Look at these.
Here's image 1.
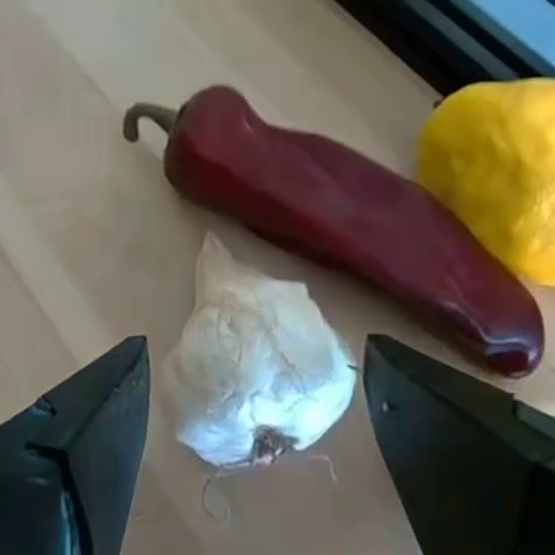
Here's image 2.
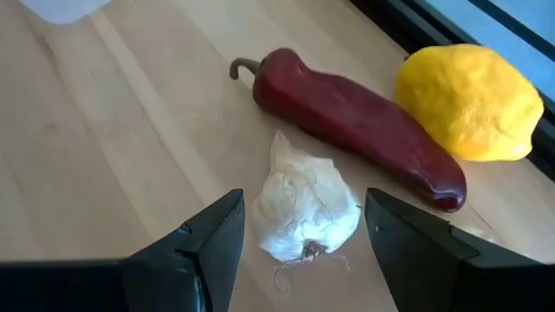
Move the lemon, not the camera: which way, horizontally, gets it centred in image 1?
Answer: left
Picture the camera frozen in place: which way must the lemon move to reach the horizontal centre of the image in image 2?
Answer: left
